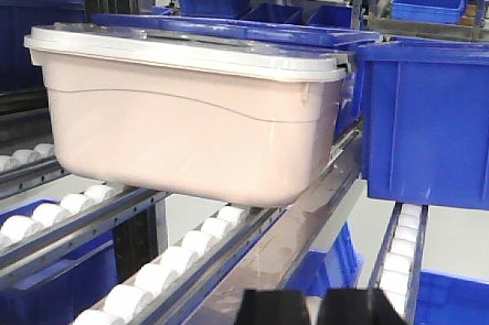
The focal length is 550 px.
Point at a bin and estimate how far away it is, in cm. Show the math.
Pixel: (188, 115)
Opposite edges: (46, 91), (333, 134)
Span in pixels = √((333 − 46)² + (134 − 91)²) = 290 px
True span ≈ 29.1 cm
Depth = focal length × true span / span in pixels = 550 × 29.1 / 290 = 55.2 cm
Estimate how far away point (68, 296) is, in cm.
102.5
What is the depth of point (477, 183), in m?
0.583
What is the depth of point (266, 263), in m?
0.380
